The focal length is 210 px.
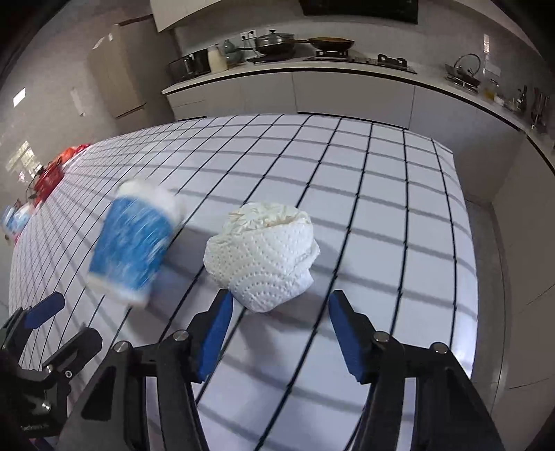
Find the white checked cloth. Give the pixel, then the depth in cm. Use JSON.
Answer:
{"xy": [381, 193], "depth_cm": 16.9}

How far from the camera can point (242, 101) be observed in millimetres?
1352

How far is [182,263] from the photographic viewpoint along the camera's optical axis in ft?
0.513

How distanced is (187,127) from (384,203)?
374 mm

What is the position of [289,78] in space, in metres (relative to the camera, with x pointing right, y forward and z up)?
(0.066, 1.078, 1.030)

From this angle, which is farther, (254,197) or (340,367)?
(254,197)

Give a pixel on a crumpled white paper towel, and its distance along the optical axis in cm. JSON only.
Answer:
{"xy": [261, 251], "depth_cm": 10.6}

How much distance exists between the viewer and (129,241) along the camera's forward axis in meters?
0.112

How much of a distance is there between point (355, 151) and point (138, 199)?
21.5cm

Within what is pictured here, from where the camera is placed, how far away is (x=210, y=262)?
118 millimetres

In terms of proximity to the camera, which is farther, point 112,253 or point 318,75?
point 318,75

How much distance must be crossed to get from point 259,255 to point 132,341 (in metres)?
0.124

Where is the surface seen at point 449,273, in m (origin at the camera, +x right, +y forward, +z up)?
(0.124, 0.117, -0.024)

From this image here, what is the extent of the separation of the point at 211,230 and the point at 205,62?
1.930m

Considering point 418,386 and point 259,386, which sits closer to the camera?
point 418,386

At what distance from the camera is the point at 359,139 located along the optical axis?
0.740 ft

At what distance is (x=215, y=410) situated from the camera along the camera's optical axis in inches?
3.57

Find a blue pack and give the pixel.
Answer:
(15, 216)

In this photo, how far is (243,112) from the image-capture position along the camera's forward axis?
1.433 meters

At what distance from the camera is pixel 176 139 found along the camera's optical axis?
1.044 feet
